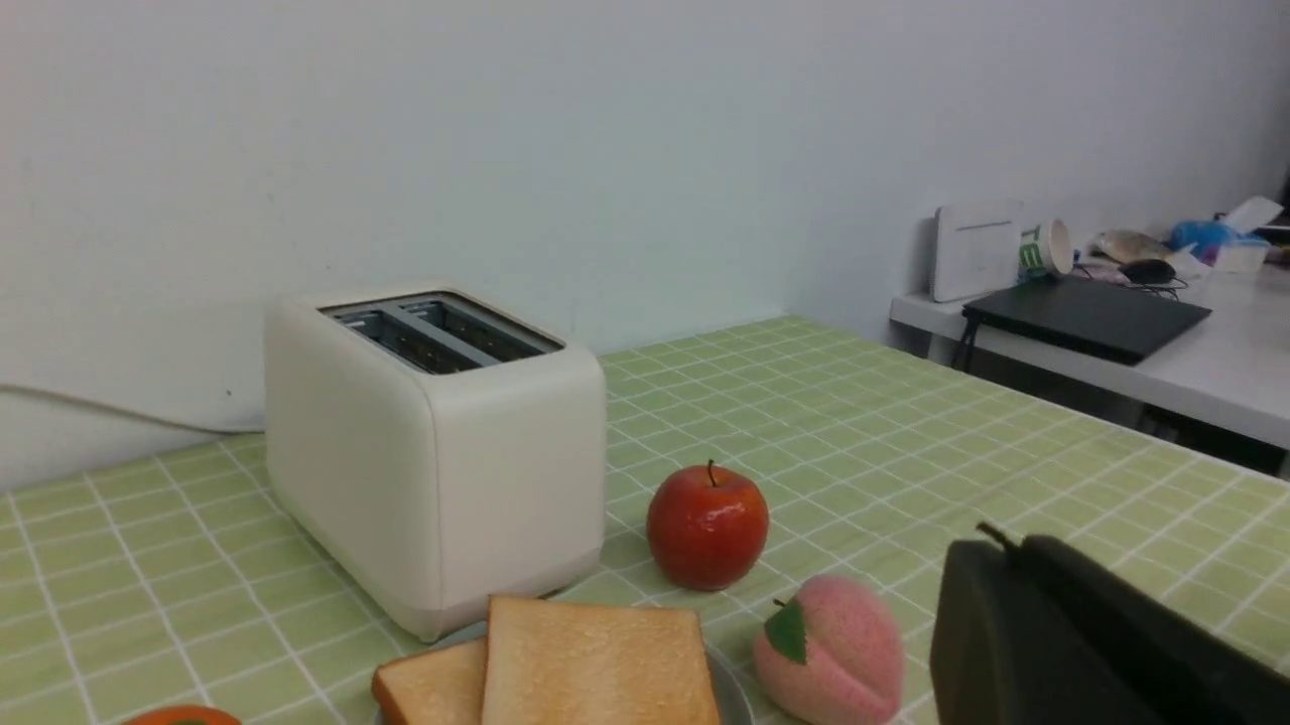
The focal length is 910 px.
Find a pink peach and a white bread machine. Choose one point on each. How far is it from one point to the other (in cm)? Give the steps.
Pink peach: pixel (828, 650), depth: about 46.1 cm
White bread machine: pixel (434, 454), depth: about 46.5 cm
Offset across the image: about 22.3 cm
Depth offset = 46.5 - 46.1 = 0.4 cm
Total distance = sqrt(offset across the image^2 + depth offset^2) = sqrt(22.3^2 + 0.4^2) = 22.3 cm
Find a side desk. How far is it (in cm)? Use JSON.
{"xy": [1230, 342], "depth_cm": 133.9}
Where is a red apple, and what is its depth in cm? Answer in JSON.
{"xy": [706, 524], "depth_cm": 56.7}
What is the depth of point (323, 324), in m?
0.542
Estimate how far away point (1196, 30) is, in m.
1.716
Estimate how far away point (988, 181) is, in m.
1.433
